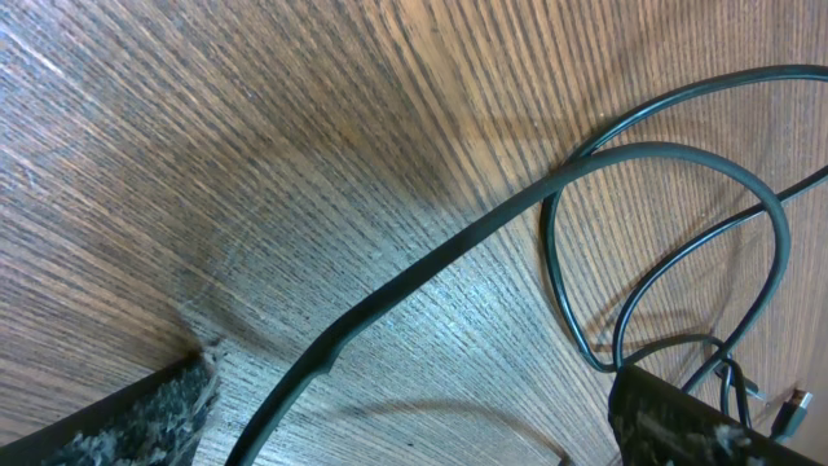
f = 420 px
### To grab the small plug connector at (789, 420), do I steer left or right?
Going by the photo, right.

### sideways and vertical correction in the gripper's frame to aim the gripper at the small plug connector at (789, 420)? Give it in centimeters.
It's 28.9 cm right and 19.7 cm down.

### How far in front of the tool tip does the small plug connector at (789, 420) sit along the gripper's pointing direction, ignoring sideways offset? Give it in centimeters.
15.5 cm from the fingertips.

